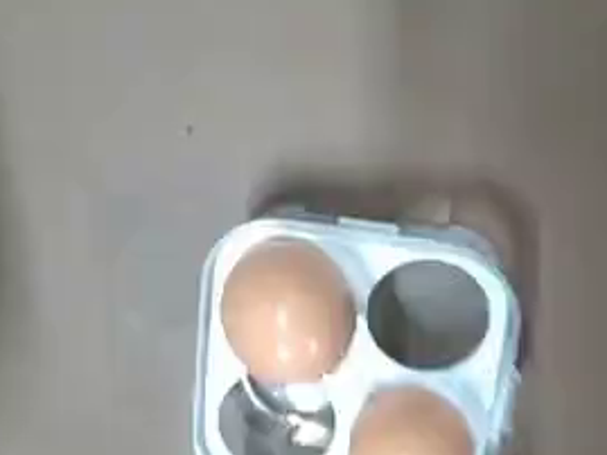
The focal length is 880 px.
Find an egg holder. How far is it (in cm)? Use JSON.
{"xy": [477, 384], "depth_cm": 29.6}
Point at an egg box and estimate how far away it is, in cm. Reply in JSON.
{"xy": [436, 309], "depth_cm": 30.7}
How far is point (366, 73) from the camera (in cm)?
29.6
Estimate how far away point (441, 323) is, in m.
0.31
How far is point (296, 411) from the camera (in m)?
0.32
